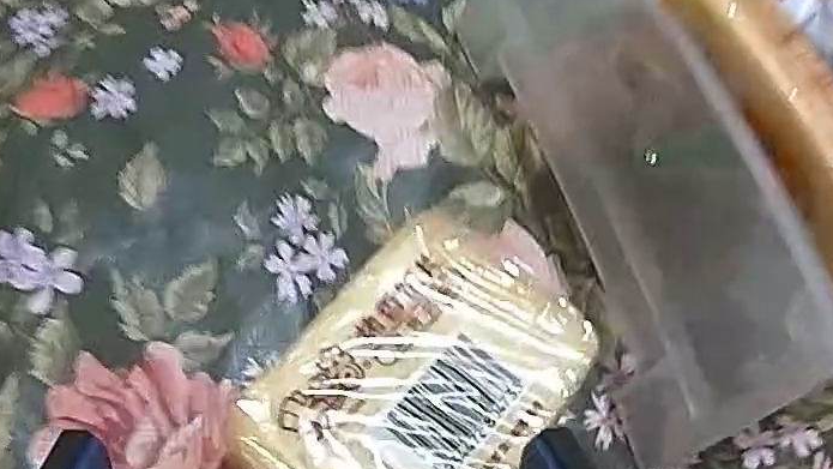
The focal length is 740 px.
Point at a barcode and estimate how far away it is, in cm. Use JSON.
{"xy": [447, 410], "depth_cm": 14.6}
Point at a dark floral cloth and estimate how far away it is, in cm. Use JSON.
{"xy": [187, 74], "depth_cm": 21.9}
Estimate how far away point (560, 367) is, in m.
0.15
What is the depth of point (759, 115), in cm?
13.3
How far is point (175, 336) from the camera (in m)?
0.18
